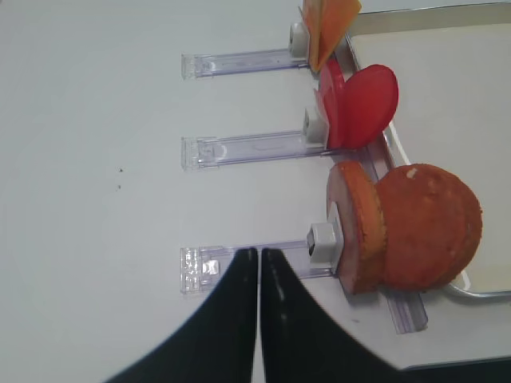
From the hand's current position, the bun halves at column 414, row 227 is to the right.
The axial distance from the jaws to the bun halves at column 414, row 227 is fifteen centimetres.
